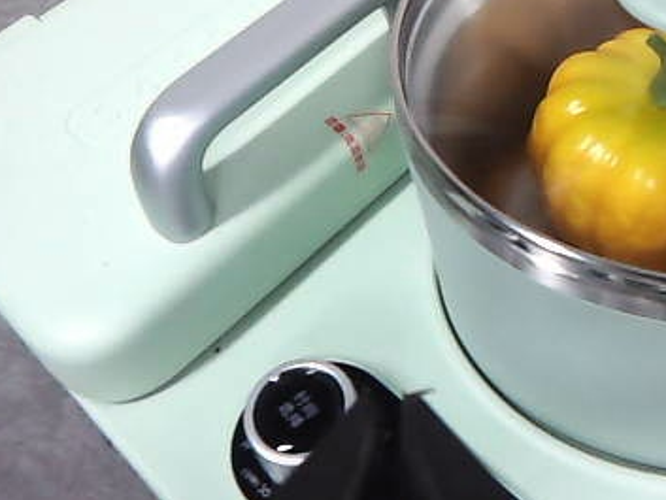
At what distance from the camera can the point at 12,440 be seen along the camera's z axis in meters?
0.347

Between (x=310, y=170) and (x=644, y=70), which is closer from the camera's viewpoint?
(x=644, y=70)

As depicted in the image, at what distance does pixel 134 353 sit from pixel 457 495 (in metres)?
0.189

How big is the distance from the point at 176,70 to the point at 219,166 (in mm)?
62

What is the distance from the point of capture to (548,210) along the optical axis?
26.1 cm

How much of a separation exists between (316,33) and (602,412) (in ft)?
0.461

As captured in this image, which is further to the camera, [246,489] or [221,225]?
[221,225]

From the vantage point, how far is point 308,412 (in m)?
0.241

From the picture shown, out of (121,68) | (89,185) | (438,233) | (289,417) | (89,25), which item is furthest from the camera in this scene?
(89,25)

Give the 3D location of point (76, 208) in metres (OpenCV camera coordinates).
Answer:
(-0.086, -0.014, 0.291)

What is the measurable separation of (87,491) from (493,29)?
22.2 centimetres

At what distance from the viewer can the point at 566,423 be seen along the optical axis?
0.234 metres

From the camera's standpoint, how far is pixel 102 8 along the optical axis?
360mm

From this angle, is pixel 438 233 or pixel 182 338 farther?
pixel 182 338

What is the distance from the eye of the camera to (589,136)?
0.242 metres

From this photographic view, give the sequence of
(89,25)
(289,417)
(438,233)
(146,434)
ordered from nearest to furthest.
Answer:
(438,233) → (289,417) → (146,434) → (89,25)

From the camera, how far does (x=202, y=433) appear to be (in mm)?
268

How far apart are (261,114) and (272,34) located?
0.119 feet

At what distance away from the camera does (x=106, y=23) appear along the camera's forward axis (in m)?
0.352

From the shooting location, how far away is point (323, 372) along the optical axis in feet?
0.813

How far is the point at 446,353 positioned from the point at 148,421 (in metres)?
0.096

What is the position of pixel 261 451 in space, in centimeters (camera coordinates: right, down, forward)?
(-2.0, 5.6, 23.9)

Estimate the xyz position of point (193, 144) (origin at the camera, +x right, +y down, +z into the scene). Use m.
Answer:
(-0.041, -0.031, 0.254)
